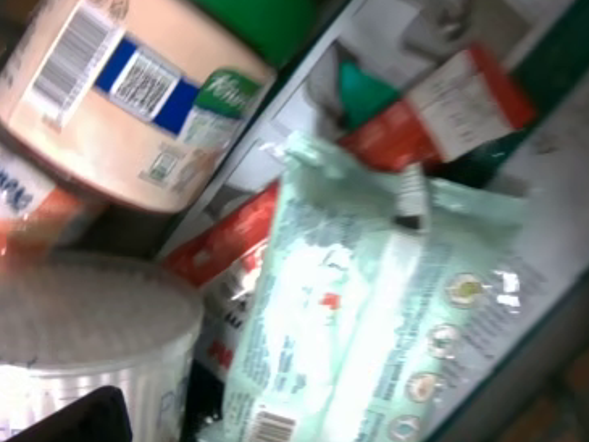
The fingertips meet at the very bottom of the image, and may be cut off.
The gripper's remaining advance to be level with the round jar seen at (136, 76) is 74 millimeters.
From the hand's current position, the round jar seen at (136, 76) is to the left.
